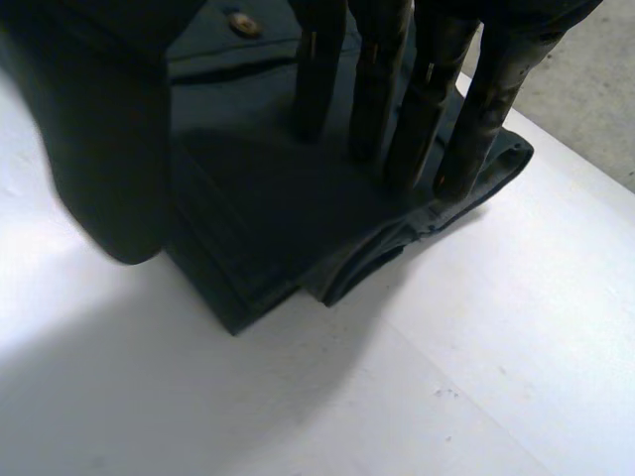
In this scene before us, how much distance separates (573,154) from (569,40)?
15.3 cm

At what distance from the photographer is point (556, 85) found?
0.545 metres

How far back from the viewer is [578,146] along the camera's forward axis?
0.556m

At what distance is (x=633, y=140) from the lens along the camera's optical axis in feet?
1.705

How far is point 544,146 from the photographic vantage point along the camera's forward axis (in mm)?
510

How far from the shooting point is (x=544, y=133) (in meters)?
0.548

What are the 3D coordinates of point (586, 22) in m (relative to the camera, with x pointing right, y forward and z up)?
(0.354, 0.503, 0.276)

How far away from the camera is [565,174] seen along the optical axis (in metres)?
0.468

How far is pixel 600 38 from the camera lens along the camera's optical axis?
0.501m

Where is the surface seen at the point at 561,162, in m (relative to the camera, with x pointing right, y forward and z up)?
(0.312, 0.489, 0.092)

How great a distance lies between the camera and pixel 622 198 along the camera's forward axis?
490mm

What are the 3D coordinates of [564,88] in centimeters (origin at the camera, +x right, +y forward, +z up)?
(35.0, 54.2, 20.5)

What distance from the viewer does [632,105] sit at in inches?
19.98
